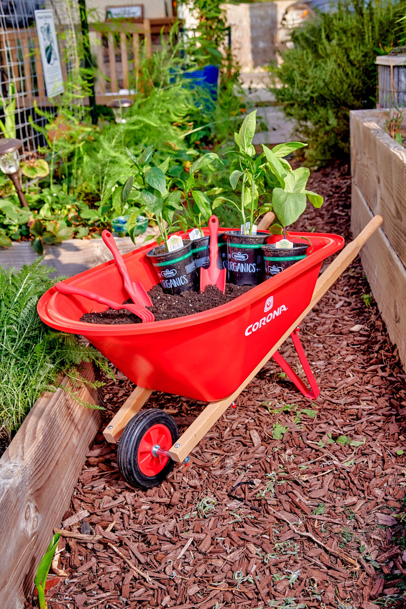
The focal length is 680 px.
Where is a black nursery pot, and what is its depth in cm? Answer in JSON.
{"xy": [174, 268], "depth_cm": 152.1}
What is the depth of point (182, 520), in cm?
142.2
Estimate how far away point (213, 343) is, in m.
1.320
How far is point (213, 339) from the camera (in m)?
1.313
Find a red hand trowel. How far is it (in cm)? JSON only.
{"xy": [213, 268], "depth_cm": 158.1}
